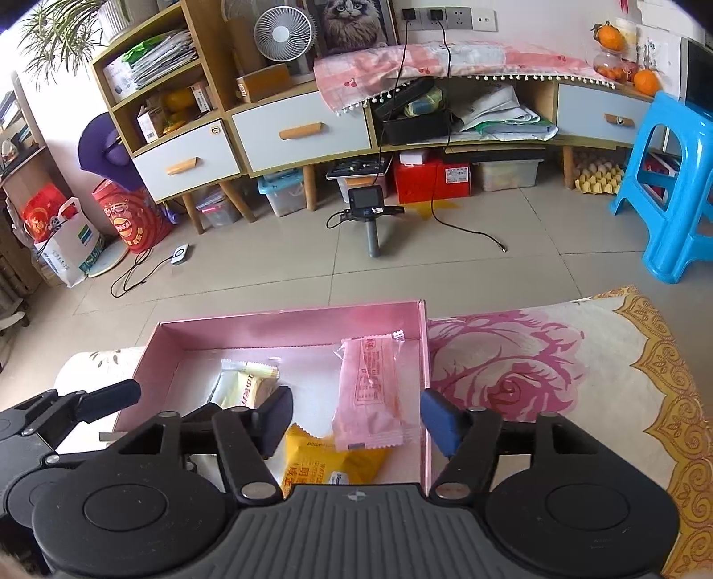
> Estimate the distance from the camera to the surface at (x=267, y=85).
around 69.6 centimeters
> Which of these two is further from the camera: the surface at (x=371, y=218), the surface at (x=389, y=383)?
the surface at (x=371, y=218)
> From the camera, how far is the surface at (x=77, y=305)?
around 104.9 centimeters
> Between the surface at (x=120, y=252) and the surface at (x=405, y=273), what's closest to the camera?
the surface at (x=405, y=273)
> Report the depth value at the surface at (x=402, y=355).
around 25.0 centimeters
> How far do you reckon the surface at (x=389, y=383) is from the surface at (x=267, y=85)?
around 85.6 centimeters
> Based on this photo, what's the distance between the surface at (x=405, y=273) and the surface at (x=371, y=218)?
around 15.8 centimeters
